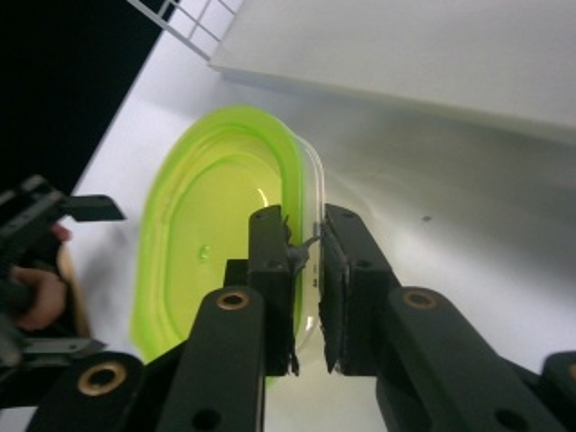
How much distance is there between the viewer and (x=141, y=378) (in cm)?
5.6

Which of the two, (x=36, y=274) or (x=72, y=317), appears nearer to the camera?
(x=36, y=274)

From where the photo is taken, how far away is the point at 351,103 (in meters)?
0.207

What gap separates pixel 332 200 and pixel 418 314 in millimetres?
128

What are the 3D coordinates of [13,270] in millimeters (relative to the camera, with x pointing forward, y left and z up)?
(289, 212, -42)

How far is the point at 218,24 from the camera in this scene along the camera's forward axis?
13.70 inches

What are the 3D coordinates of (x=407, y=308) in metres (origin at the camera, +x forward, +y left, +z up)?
(0.070, -0.021, -0.016)

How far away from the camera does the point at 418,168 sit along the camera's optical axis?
0.554 feet

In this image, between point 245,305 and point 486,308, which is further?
point 486,308

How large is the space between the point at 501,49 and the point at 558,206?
0.059 m

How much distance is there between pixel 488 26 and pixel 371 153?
6.7 cm

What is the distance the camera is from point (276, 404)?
0.176 metres

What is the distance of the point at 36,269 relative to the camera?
32.1 cm

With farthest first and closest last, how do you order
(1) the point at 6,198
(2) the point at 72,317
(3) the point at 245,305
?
(2) the point at 72,317 > (1) the point at 6,198 > (3) the point at 245,305

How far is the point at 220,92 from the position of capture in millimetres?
304

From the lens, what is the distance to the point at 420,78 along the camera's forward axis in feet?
0.537

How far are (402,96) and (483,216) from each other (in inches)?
2.34
